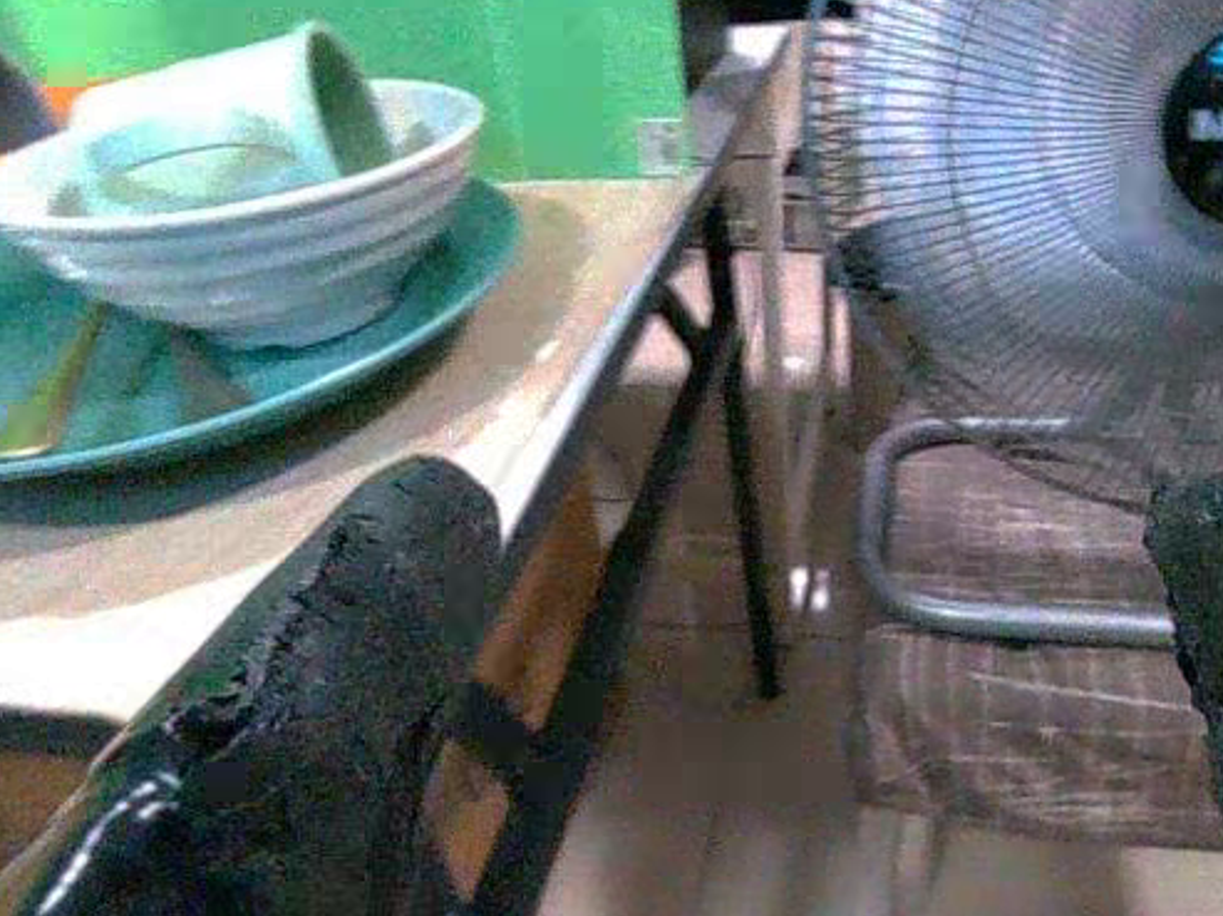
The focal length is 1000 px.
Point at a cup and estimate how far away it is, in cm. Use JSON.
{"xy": [274, 115], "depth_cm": 28.1}
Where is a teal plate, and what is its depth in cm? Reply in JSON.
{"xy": [130, 418], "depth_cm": 29.3}
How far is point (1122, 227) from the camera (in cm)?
47.0
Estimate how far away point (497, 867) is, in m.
0.40
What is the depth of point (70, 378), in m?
0.30
